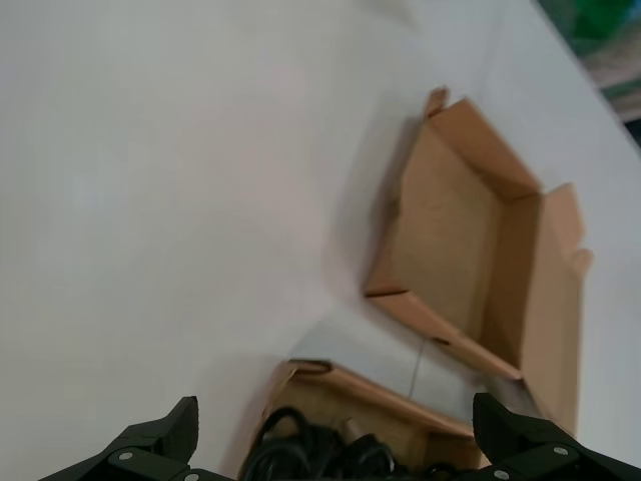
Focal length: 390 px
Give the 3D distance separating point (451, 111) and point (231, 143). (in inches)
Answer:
Roughly 9.9 in
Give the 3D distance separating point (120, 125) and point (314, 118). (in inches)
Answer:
Roughly 6.8 in
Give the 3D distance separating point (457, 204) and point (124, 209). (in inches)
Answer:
Roughly 14.0 in
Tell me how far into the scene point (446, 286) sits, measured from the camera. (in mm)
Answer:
Roughly 428 mm
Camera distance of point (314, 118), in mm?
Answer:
Roughly 374 mm
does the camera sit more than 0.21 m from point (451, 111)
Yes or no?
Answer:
Yes
